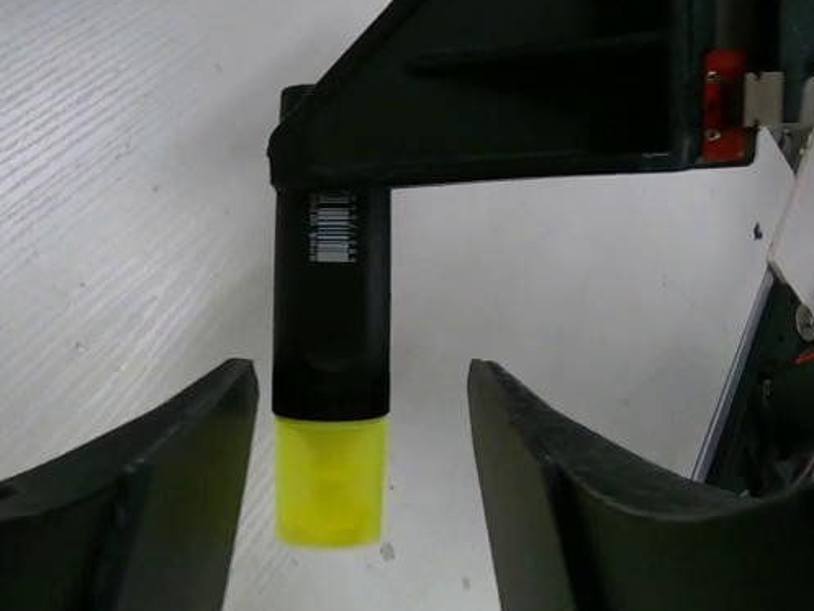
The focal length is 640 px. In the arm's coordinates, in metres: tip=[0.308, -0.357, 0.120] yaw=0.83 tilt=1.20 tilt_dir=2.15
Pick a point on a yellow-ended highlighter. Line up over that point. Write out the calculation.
Yellow-ended highlighter: pixel (331, 382)
Where the gripper would land: (359, 372)
Gap right in the image ≈ -0.009 m
Gap up in the image ≈ -0.004 m
Image right, in the arm's axes = (cos(yaw), sin(yaw)) = (cos(0.83), sin(0.83)) = (0.675, 0.738)
Image up, in the arm's axes = (-sin(yaw), cos(yaw)) = (-0.738, 0.675)
Move = gap right · image right + gap up · image up = -0.009 · (0.675, 0.738) + (-0.004) · (-0.738, 0.675) = (-0.003, -0.009) m
New position = tip + move = (0.308, -0.357) + (-0.003, -0.009) = (0.305, -0.366) m
Length of the move = √((-0.003)² + (-0.009)²) = 0.009 m
Already lined up (within 0.02 m)? 0.009 < 0.02, so yes
